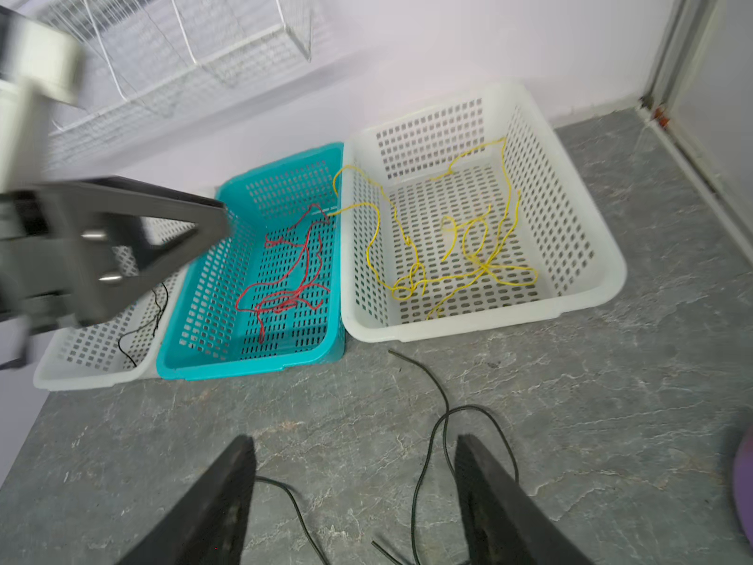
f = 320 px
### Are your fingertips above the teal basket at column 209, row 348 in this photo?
no

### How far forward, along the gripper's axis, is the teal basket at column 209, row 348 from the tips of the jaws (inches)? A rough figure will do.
13 in

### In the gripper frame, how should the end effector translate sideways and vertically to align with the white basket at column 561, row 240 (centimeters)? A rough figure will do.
right: 23 cm, down: 4 cm

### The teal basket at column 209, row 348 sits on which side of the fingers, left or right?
left

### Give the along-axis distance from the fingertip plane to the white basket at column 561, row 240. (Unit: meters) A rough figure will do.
0.26 m

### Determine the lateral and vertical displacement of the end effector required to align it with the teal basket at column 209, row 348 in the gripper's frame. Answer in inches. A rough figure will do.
left: 8 in, down: 9 in

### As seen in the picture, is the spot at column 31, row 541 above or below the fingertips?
below

